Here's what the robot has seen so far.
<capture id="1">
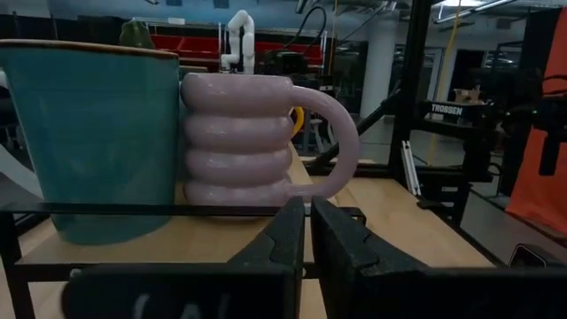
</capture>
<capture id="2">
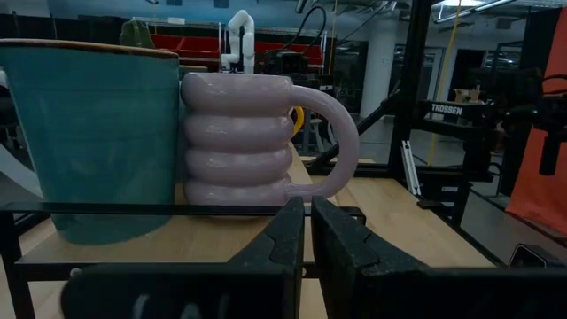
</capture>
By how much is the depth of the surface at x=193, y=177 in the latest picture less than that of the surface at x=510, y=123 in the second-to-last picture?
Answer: 56.7 centimeters.
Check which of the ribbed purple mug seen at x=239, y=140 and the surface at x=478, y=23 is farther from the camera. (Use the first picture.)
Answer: The surface at x=478, y=23.
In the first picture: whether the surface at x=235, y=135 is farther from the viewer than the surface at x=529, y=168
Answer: No.
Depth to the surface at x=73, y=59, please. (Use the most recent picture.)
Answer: 14.2 centimeters.
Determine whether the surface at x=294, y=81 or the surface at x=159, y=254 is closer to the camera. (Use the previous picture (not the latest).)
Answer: The surface at x=159, y=254.
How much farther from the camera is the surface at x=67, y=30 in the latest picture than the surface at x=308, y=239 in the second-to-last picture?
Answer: 353.0 centimeters.
